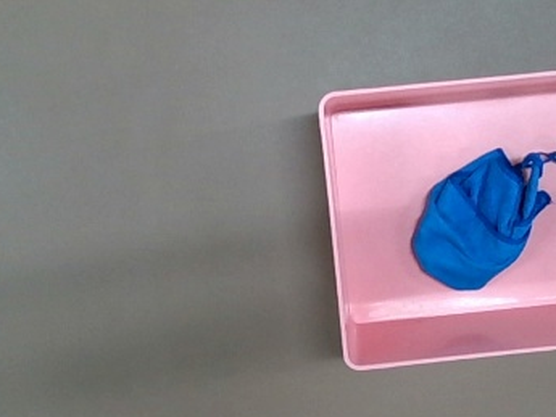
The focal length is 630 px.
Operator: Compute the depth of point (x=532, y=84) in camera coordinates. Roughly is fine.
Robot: Around 56 centimetres
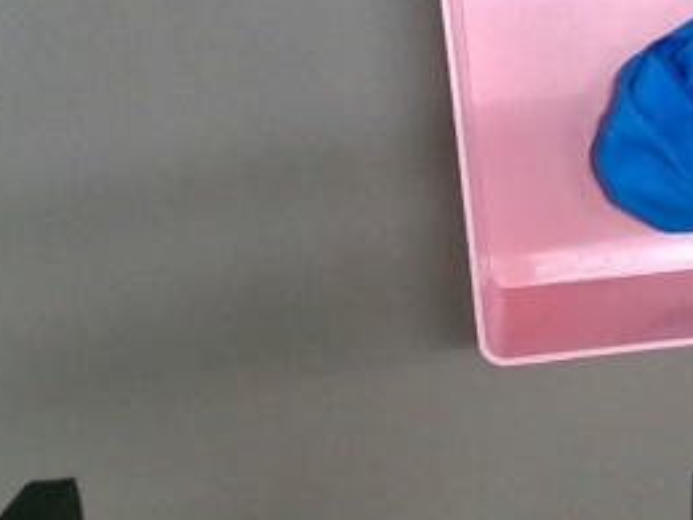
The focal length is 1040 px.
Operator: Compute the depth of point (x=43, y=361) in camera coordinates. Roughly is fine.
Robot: Around 70 centimetres
